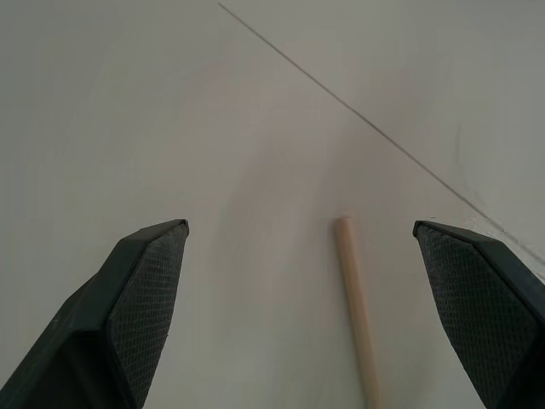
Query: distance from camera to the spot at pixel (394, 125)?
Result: Its depth is about 20.4 centimetres.
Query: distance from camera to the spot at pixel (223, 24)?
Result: Its depth is about 19.2 centimetres.
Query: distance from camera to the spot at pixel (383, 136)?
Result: Its depth is about 20.0 centimetres.
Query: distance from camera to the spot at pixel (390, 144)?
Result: Its depth is about 20.0 centimetres.
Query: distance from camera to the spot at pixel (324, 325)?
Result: Its depth is about 17.0 centimetres.
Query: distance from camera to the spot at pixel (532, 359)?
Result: Its depth is about 5.8 centimetres.
